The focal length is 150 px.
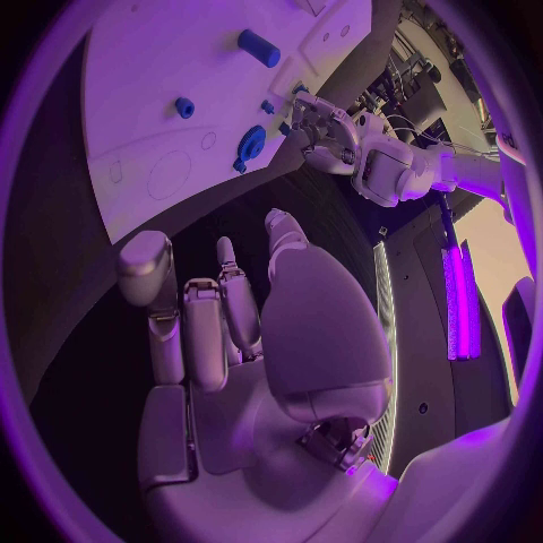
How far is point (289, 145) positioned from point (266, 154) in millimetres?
126

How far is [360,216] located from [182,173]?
2.70 metres

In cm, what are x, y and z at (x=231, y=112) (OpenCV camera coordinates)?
(-4.5, -15.9, 14.7)

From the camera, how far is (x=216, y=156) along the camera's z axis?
0.658ft

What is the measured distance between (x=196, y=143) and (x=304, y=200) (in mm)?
1523

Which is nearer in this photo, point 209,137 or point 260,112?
point 209,137

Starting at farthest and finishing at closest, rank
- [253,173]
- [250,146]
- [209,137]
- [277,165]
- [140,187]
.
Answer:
1. [277,165]
2. [253,173]
3. [250,146]
4. [209,137]
5. [140,187]

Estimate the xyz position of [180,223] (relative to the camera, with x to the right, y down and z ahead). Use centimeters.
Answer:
(-17.3, -7.7, 26.8)

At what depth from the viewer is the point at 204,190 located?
0.845ft

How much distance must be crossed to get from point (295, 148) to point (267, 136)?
10.40 inches

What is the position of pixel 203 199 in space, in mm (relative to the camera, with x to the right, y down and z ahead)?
(-130, -117, 279)

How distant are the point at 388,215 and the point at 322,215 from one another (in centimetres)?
144.0

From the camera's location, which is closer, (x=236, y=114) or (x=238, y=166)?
(x=236, y=114)

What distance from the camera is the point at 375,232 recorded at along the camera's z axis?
220.7cm

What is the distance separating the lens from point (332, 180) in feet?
6.55

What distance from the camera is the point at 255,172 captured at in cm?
38.5

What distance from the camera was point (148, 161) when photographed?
4.34 inches

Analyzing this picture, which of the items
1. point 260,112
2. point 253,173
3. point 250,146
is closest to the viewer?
point 260,112

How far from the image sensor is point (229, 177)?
0.913 feet

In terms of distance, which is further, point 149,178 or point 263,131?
point 263,131

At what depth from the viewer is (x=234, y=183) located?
1.126 ft

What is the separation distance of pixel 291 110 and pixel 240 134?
130 mm

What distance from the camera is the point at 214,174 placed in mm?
233
